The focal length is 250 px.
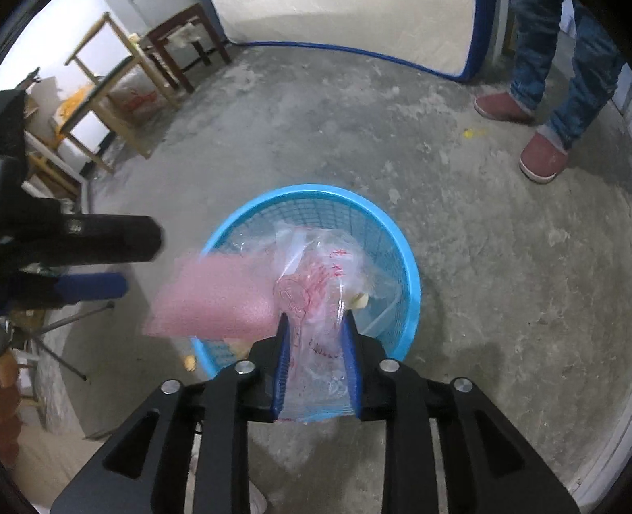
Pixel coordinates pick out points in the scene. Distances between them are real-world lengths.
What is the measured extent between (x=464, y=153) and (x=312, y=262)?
56.0 centimetres

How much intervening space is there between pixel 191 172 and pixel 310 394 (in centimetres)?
75.5

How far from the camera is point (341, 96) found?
63.6 cm

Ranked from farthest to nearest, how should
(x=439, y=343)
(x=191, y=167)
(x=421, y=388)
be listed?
(x=191, y=167) → (x=439, y=343) → (x=421, y=388)

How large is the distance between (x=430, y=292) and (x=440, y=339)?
85 millimetres

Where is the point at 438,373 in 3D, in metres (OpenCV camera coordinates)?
(0.208, 0.196, 0.350)

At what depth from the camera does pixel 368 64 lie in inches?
26.91

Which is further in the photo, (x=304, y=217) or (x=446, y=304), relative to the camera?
(x=446, y=304)

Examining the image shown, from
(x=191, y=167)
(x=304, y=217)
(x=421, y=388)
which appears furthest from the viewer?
(x=191, y=167)

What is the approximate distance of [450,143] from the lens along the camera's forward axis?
0.49 meters

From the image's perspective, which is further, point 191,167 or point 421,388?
point 191,167

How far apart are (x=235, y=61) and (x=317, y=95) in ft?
2.42

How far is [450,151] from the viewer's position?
48.5cm

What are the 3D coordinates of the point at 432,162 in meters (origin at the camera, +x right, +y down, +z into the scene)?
(0.261, -0.213, 0.486)

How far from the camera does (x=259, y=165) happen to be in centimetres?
59.9

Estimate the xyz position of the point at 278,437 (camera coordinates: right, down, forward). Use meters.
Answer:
(-0.069, 0.336, 0.370)

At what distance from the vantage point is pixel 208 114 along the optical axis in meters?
0.78

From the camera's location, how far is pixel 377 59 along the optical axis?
0.69 meters

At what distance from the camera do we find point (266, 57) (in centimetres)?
87.8

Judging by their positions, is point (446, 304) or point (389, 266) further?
point (446, 304)

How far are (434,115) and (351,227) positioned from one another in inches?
20.15

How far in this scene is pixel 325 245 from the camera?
124 mm

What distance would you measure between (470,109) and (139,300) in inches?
42.82
